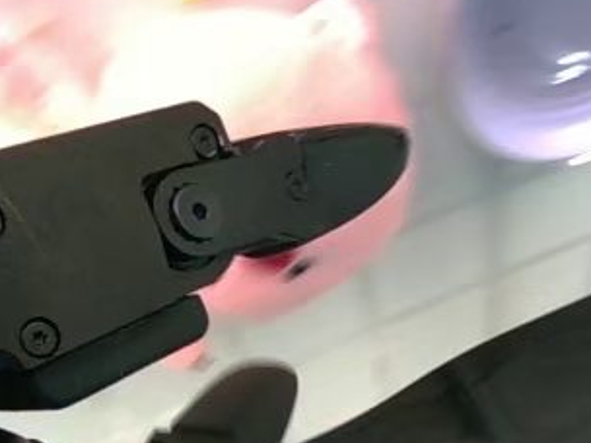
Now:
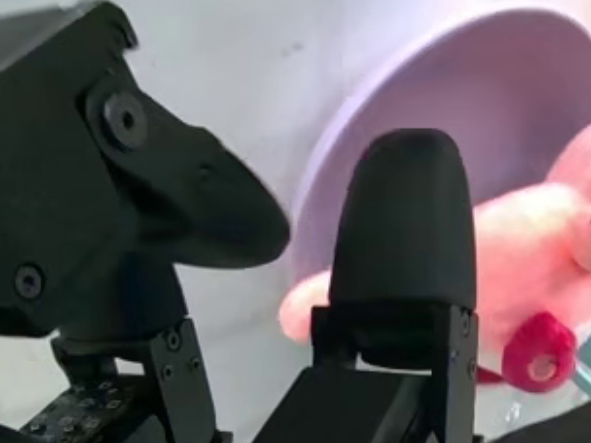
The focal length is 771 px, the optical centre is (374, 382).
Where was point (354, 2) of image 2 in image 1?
out of view
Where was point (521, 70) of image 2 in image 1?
out of view
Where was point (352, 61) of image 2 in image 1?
out of view
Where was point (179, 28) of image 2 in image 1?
out of view
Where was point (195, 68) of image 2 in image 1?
out of view
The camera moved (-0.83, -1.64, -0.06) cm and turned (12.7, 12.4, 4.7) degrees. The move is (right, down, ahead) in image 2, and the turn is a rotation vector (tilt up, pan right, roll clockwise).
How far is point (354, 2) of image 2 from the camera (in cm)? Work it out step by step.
Same point in image 1: out of view, so can't triangulate
Estimated depth ≈ 30.0 cm
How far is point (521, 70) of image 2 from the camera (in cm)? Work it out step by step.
Same point in image 1: out of view, so can't triangulate
Estimated depth ≈ 36.4 cm
